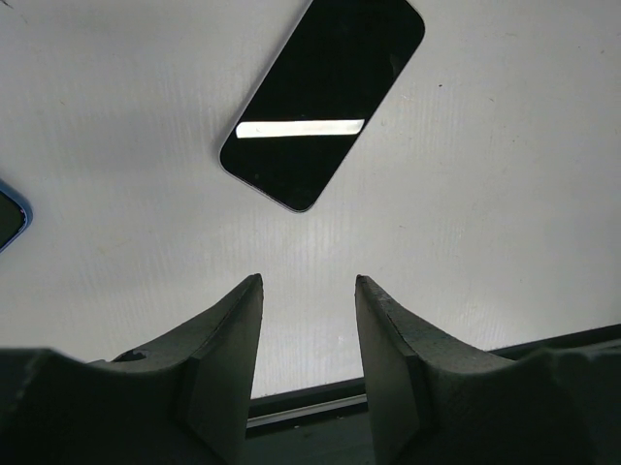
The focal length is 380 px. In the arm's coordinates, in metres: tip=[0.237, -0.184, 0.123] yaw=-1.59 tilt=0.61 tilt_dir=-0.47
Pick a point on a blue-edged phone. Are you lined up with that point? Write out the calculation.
Blue-edged phone: at (16, 215)
Where the gripper would land if lowered straight down: (260, 209)
Offset right in the image ~ -0.134 m
Offset up in the image ~ 0.010 m
Image right, in the arm's axes = (cos(yaw), sin(yaw)) = (cos(-1.59), sin(-1.59)) = (-0.019, -1.000)
Image up, in the arm's axes = (-sin(yaw), cos(yaw)) = (1.000, -0.019)
Move = offset right * image right + offset up * image up = -0.134 * (-0.019, -1.000) + 0.010 * (1.000, -0.019) = (0.013, 0.134) m
New position = tip + move = (0.237, -0.184) + (0.013, 0.134) = (0.250, -0.050) m
Distance to move = sqrt(0.013**2 + 0.134**2) = 0.135 m
Lined up (within 0.02 m)? 0.135 >= 0.02, so no
